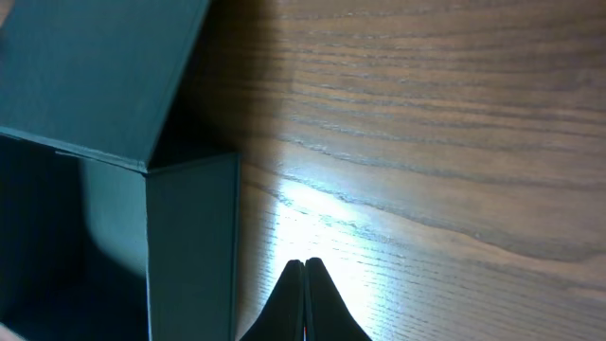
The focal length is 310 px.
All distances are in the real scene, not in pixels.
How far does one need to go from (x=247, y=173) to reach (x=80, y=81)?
12.0cm

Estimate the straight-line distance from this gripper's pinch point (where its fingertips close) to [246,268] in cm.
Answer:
16.0

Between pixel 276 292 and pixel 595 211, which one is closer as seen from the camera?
pixel 276 292

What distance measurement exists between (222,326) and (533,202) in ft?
0.750

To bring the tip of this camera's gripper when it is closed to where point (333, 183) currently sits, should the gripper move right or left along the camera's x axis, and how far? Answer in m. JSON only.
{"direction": "right", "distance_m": 0.022}

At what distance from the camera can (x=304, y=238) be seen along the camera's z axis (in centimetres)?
21.5

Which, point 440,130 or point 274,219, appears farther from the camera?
point 274,219

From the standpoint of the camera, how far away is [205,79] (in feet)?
0.735

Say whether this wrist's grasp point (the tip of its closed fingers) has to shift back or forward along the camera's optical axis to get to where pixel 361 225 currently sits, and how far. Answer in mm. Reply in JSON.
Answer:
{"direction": "forward", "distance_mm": 100}

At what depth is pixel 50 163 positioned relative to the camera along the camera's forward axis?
280 mm

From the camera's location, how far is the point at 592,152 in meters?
0.141

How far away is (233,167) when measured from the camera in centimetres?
22.0

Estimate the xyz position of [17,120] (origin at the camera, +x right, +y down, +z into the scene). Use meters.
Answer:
(-0.189, -0.032, 0.203)

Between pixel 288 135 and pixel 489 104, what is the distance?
11.5cm

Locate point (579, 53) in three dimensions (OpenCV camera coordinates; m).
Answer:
(0.125, -0.051, 0.136)

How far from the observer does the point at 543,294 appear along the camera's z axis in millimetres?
160

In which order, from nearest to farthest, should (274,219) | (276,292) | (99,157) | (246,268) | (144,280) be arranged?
(276,292) → (99,157) → (274,219) → (246,268) → (144,280)

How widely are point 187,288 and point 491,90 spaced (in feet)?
0.702

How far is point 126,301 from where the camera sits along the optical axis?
12.45 inches

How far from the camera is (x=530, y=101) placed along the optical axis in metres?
0.147

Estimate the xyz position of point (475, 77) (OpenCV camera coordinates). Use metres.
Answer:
(0.089, -0.046, 0.154)

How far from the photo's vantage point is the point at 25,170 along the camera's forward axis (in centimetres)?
26.3

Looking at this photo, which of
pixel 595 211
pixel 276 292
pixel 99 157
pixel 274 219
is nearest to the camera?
pixel 276 292

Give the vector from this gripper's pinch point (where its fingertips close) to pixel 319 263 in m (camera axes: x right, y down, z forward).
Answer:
(0.006, -0.008, -0.008)

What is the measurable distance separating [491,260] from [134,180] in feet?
0.920
